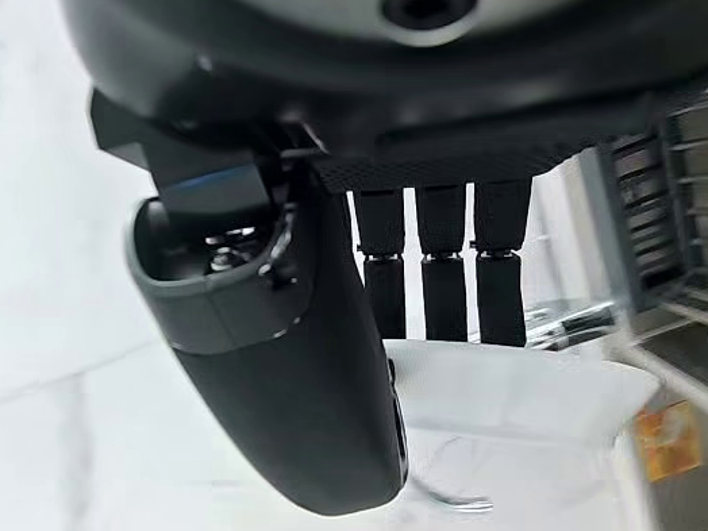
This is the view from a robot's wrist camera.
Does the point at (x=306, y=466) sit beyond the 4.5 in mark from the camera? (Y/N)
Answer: N.
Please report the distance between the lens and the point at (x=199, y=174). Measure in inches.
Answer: I'd say 2.2 in.
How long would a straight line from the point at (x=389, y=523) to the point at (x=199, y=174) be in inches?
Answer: Best guess: 25.1 in.
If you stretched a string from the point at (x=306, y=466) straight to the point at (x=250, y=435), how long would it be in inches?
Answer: About 0.5 in.
